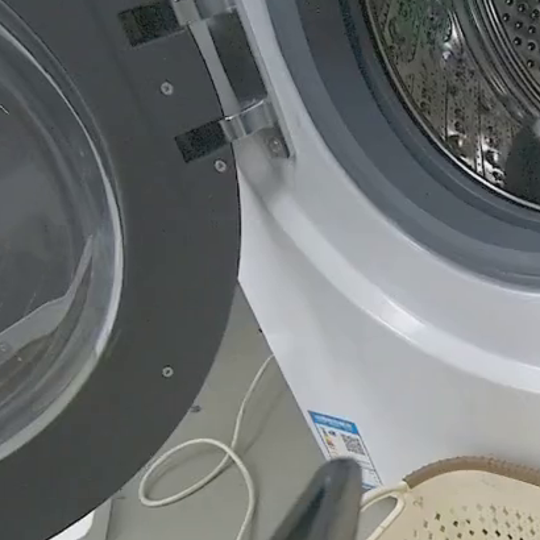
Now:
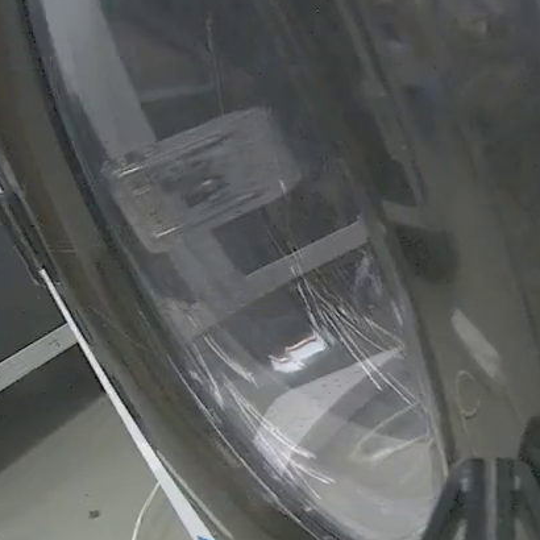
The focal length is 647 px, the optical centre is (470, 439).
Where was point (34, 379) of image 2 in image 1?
hidden
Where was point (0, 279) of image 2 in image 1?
hidden
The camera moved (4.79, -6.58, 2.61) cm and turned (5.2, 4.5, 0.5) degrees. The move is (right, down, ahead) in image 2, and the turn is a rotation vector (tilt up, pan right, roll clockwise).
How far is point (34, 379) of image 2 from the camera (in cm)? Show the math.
In image 1: hidden, so can't triangulate
Depth by eye ≈ 132.0 cm
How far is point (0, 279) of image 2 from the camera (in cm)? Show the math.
In image 1: hidden, so can't triangulate
Depth by eye ≈ 100.0 cm
